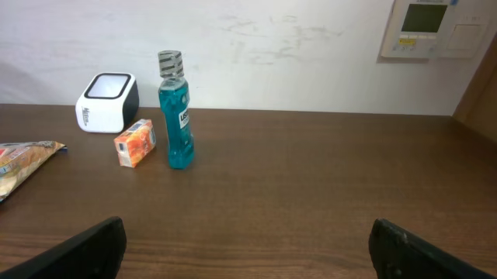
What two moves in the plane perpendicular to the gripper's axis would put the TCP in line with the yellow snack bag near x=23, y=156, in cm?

32.6 left / 10.3 down

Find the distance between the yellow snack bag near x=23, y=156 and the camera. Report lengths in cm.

36.3

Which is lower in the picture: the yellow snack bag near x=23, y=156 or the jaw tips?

the jaw tips

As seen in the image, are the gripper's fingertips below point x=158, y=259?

no

